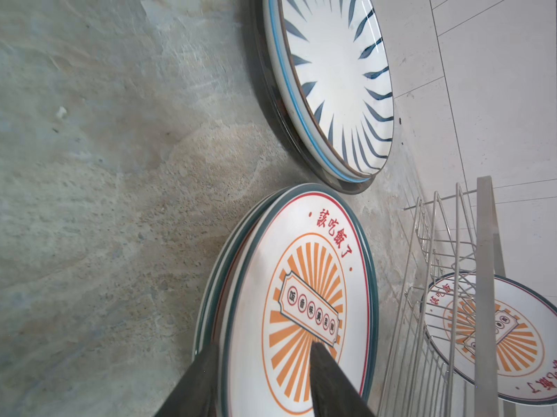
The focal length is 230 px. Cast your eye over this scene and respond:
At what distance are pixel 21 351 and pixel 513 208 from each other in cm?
72.2

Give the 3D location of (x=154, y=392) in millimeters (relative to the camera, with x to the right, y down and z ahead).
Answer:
(-63, 88, 110)

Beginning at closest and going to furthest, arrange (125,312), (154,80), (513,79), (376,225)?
(125,312), (154,80), (376,225), (513,79)

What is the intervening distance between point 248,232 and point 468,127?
523 mm

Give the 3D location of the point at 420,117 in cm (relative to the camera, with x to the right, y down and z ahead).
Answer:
(27.8, -16.5, 49.0)

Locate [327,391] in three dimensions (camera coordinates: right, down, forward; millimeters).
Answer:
(15, 53, 70)

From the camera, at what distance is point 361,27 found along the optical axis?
282mm

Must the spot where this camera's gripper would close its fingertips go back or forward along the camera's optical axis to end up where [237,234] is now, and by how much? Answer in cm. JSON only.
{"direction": "forward", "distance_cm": 3.3}

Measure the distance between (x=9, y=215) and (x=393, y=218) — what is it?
0.421 meters

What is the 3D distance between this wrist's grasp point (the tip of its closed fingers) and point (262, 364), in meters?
0.051

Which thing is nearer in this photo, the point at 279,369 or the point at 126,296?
the point at 126,296

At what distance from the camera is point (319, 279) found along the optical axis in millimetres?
185

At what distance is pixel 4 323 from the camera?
0.254ft

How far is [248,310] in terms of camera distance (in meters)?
0.127

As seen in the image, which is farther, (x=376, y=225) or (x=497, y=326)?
(x=497, y=326)

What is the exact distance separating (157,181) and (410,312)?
0.446m

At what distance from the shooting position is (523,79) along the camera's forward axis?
0.399 m

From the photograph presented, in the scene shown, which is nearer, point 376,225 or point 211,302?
point 211,302

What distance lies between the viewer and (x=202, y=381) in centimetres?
6.3

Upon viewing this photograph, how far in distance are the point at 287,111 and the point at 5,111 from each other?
143 millimetres

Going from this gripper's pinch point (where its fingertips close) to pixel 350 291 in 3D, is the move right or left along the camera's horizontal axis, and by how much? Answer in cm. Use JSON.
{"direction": "right", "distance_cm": 7.2}

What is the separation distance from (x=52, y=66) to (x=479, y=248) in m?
0.380

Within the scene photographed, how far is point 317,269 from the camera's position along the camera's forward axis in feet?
0.603

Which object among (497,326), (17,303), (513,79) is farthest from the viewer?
(513,79)

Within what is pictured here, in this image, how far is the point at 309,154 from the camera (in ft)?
0.619

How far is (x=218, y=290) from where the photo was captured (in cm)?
11.1

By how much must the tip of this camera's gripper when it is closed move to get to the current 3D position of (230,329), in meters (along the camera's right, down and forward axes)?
(-0.016, -0.003, 0.014)
